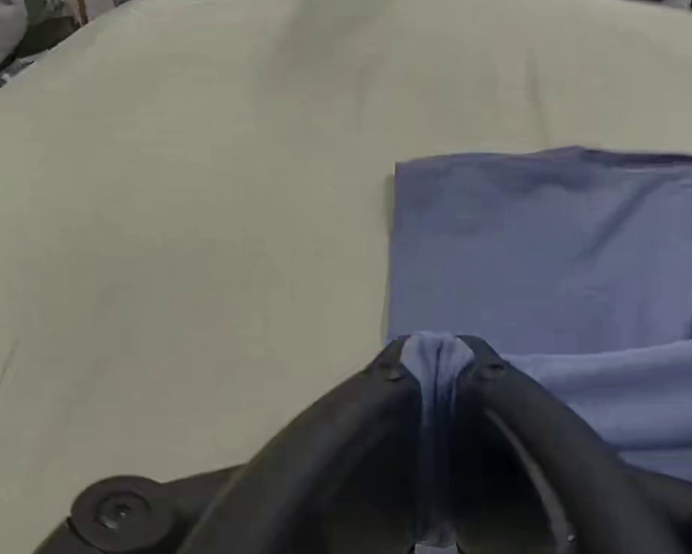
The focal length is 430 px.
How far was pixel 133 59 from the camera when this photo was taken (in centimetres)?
54.4

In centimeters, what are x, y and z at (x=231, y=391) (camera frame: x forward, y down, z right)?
(22.6, 6.2, -6.2)

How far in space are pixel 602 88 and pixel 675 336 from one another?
0.312 meters

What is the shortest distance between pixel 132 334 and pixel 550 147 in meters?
0.341

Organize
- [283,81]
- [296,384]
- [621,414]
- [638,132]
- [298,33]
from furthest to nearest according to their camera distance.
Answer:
[298,33] > [283,81] > [638,132] > [296,384] > [621,414]

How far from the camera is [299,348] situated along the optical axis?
238 mm

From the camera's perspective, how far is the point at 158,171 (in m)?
0.354

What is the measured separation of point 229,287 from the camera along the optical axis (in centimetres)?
26.9

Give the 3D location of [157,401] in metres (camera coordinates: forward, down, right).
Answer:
(0.225, 0.073, -0.105)

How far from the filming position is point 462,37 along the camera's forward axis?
477 millimetres

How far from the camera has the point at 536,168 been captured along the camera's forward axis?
290 mm

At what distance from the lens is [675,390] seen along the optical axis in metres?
0.148

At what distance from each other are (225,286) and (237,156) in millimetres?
137

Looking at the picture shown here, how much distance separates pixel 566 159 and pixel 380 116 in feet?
0.567

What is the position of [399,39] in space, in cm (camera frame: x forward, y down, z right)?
(48.2, -29.9, 6.1)

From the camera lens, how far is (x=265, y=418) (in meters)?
0.215

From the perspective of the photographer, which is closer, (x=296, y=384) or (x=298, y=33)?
(x=296, y=384)

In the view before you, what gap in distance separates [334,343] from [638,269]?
188 millimetres

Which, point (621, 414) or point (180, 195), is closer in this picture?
point (621, 414)

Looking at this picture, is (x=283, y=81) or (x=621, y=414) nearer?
(x=621, y=414)

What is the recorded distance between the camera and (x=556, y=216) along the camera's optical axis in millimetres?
262

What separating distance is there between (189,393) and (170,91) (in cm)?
37.6

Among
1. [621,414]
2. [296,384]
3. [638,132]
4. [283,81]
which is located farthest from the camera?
[283,81]
